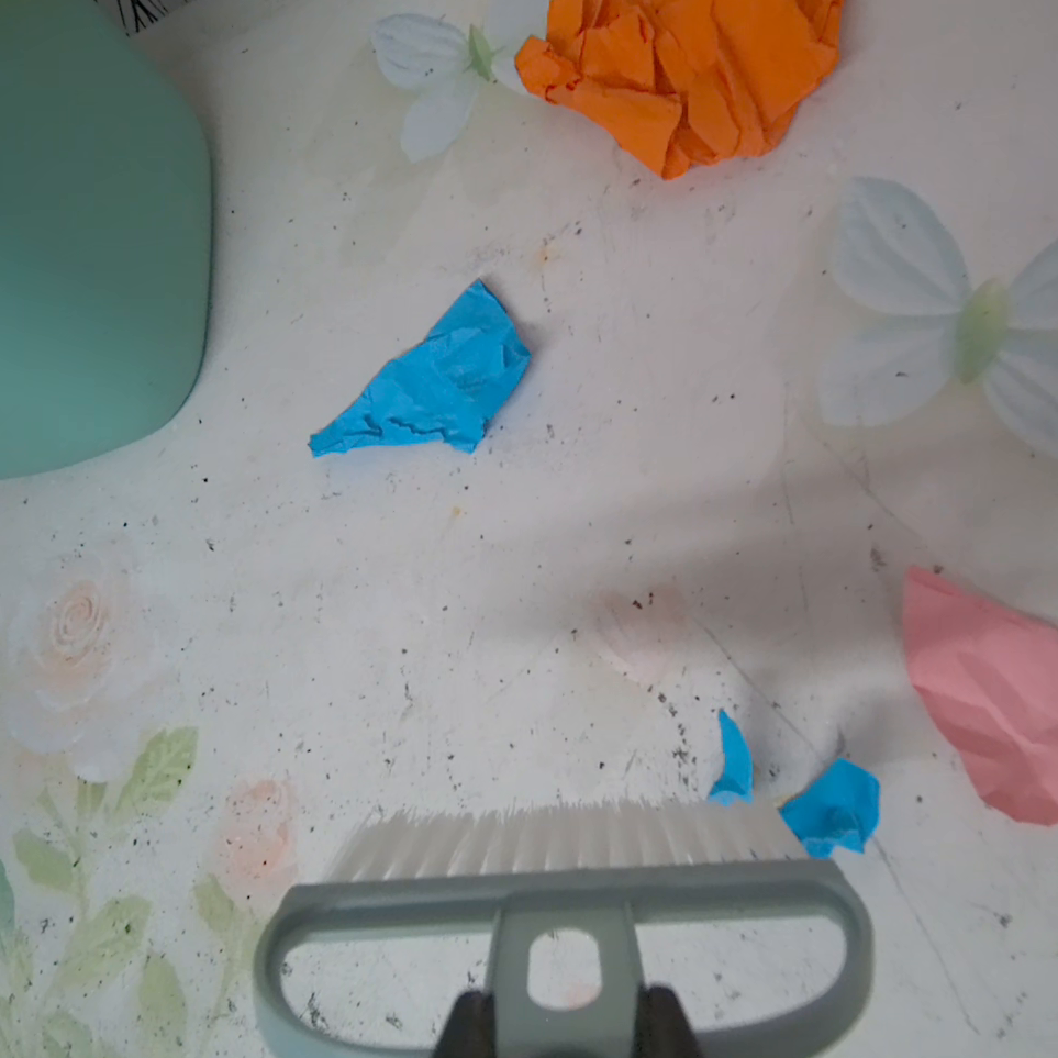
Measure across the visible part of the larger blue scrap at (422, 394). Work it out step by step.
Physical size ≈ 4.9 cm
Edge pixels: (391, 361), (474, 449)
Size in the image = √((474 − 391)² + (449 − 361)²) = 121 px
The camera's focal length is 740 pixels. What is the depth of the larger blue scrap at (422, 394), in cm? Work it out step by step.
Distance = focal length × physical size ÷ size in the image = 740 × 4.9 ÷ 121 = 30.0 cm
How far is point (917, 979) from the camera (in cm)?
20.8
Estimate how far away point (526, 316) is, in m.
0.292
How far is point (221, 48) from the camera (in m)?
0.390
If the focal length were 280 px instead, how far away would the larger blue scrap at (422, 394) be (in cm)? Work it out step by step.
Distance = focal length × physical size ÷ size in the image = 280 × 4.9 ÷ 121 = 11.3 cm
